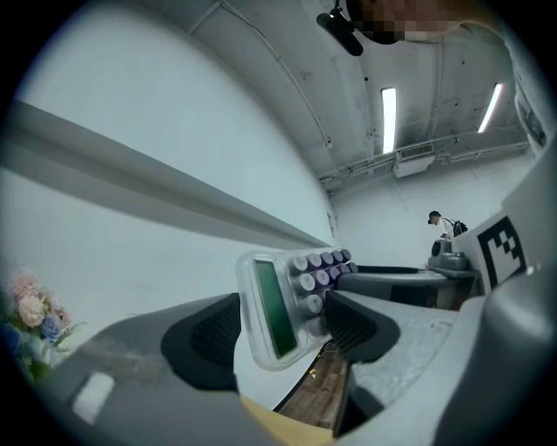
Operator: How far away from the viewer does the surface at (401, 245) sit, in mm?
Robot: About 2289 millimetres.
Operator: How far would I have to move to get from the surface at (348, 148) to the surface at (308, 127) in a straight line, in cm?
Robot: About 108.5 centimetres.
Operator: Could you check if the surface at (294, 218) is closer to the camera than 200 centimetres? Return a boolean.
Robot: True
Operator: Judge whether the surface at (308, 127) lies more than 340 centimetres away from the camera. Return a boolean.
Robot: False
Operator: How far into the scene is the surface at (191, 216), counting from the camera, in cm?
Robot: About 52.1 centimetres.
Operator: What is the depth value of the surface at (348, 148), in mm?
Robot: About 2248 millimetres.
